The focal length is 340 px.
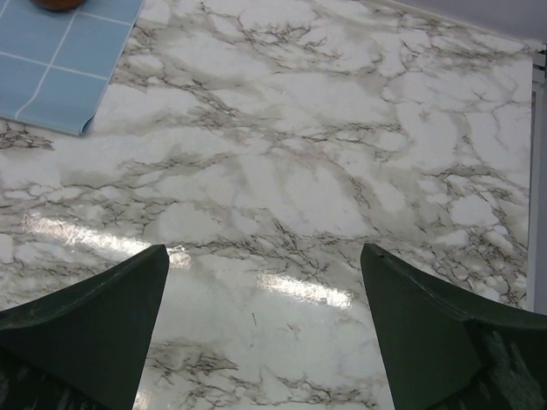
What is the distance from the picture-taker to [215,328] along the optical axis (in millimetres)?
342

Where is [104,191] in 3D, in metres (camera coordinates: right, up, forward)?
(-0.184, 0.015, 0.372)

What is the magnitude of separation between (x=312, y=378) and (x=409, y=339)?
27.5 cm

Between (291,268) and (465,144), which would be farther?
(465,144)

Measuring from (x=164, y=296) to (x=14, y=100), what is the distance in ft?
0.930

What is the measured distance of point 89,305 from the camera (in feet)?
0.292

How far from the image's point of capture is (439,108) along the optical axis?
0.437 metres

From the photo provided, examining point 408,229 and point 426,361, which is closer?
point 426,361

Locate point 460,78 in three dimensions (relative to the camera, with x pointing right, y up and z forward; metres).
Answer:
(0.251, 0.169, 0.453)

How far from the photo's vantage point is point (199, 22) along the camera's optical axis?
1.454 feet

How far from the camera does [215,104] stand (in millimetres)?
412

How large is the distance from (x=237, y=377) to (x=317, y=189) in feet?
0.701

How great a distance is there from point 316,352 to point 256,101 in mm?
293

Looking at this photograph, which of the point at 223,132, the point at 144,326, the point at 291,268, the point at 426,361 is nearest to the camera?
the point at 426,361

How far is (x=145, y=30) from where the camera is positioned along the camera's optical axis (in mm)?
433

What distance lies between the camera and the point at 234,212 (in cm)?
37.7

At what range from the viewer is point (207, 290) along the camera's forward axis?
35.2 centimetres

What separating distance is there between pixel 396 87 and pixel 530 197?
0.215m

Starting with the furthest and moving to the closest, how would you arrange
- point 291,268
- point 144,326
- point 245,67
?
1. point 245,67
2. point 291,268
3. point 144,326

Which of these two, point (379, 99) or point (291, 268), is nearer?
point (291, 268)

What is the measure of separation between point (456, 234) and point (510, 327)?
0.378 m

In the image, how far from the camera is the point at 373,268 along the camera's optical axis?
0.132 metres

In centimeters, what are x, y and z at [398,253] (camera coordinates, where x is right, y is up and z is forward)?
(13.9, -5.4, 37.9)
